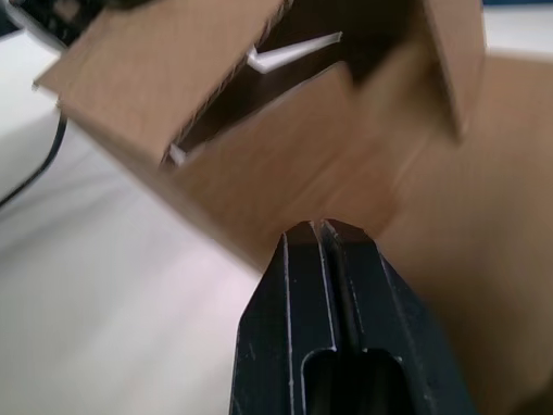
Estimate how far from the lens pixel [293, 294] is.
6.8 cm
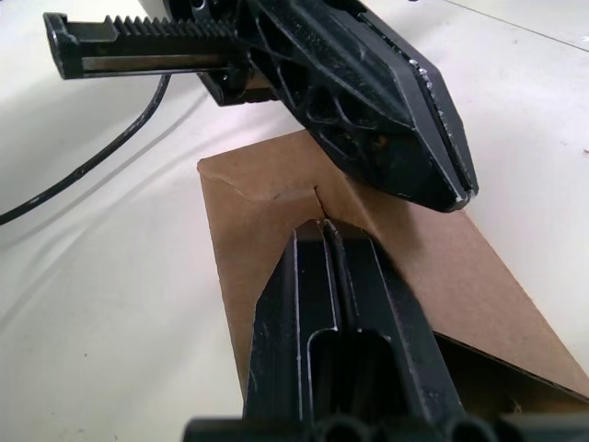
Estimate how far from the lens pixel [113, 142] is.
22.8 cm
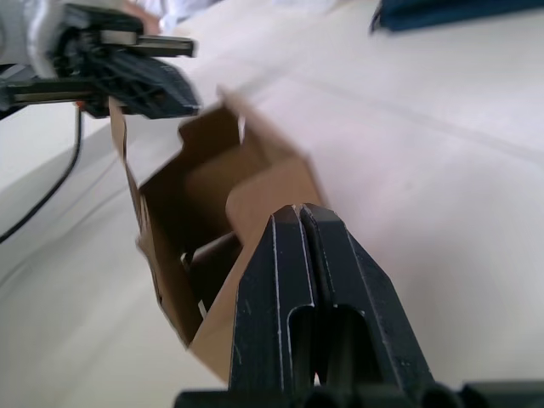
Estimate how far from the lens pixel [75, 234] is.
27.9 cm
